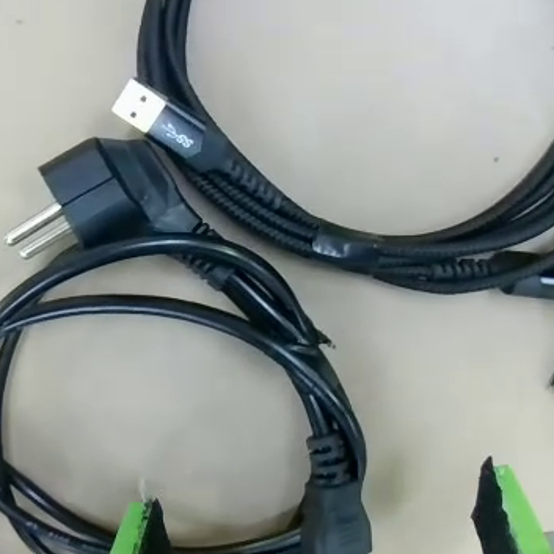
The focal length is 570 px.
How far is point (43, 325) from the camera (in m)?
0.216
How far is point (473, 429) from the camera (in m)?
0.183
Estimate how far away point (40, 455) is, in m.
0.234
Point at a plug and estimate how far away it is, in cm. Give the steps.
Location: (113, 189)
Edges: (91, 138), (107, 242)
Apparent size = √((107 - 91)² + (242 - 138)²) = 105 px
True size ≈ 3.2 cm
Depth = focal length × true size / apparent size = 570 × 3.2 / 105 = 17.4 cm
